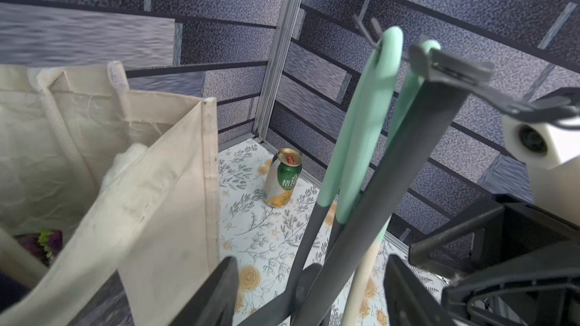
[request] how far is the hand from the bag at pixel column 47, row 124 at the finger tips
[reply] 0.346 m
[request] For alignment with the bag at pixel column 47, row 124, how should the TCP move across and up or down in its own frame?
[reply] left: 0.292 m, then down: 0.031 m
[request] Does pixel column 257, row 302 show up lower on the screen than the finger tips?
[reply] yes
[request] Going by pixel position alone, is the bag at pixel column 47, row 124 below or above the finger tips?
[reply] above
